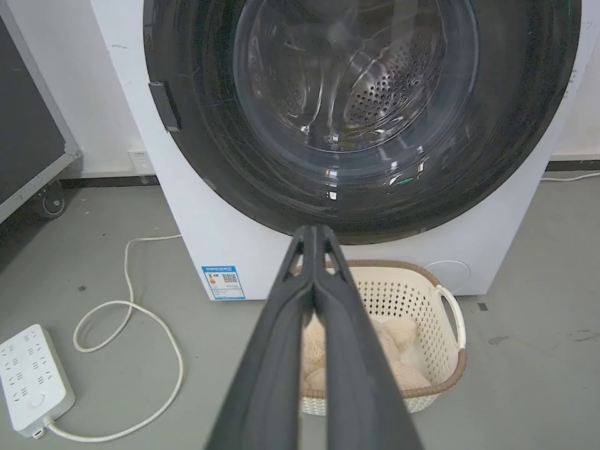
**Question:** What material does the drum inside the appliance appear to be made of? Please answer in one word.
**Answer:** Metal

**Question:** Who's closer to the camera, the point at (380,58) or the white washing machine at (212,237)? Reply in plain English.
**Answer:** The point at (380,58), by the look of it.

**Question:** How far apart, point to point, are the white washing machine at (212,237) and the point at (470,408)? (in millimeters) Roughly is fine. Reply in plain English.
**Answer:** 535 millimeters

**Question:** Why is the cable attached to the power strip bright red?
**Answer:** The cable attached to the power strip is white, not bright red.

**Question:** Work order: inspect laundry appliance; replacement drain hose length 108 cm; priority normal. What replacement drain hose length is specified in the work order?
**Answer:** 108 cm

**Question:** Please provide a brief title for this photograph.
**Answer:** Gripper Before a Front-Loading Washing Machine

